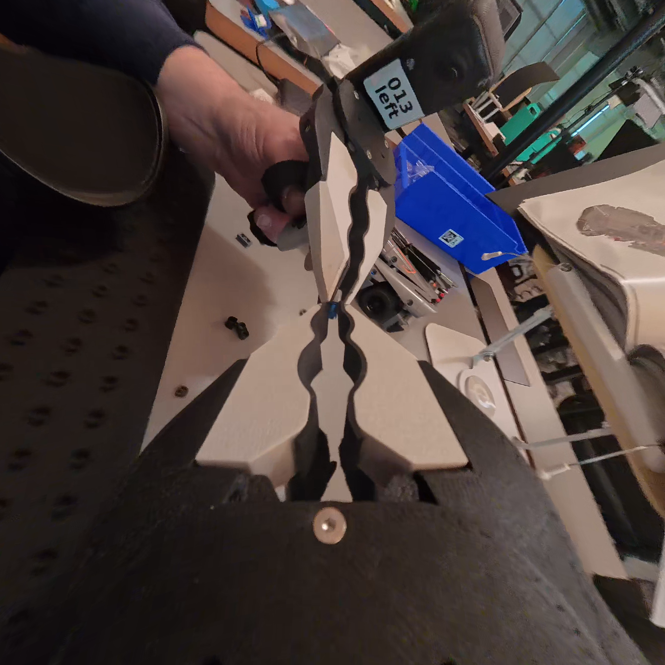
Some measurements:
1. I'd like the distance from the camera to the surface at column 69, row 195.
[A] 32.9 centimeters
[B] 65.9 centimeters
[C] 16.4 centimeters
C
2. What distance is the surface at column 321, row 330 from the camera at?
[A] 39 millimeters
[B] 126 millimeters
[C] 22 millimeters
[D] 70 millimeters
B
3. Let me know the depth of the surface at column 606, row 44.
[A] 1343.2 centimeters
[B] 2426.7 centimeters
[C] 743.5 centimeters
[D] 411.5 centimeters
D
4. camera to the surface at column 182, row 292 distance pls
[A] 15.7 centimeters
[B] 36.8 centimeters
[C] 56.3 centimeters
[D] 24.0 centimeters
D
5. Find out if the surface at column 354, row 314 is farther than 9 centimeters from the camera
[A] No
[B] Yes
B
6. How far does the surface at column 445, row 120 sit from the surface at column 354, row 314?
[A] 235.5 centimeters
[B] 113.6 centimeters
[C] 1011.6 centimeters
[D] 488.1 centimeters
D
